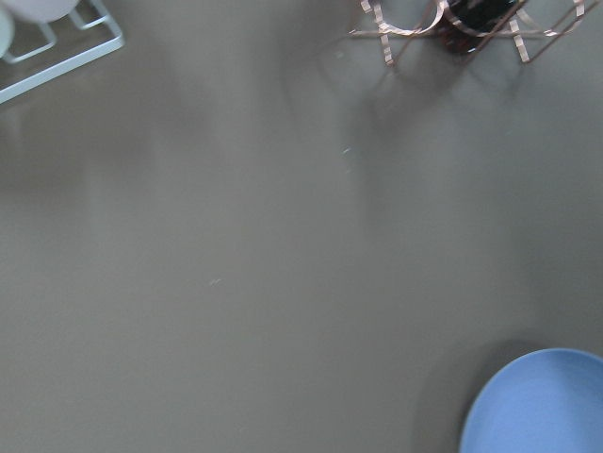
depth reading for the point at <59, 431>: 0.35 m
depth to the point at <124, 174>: 0.40 m
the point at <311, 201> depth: 0.42 m
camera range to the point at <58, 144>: 0.40 m
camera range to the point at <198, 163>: 0.41 m
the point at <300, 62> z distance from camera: 0.45 m
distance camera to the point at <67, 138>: 0.40 m
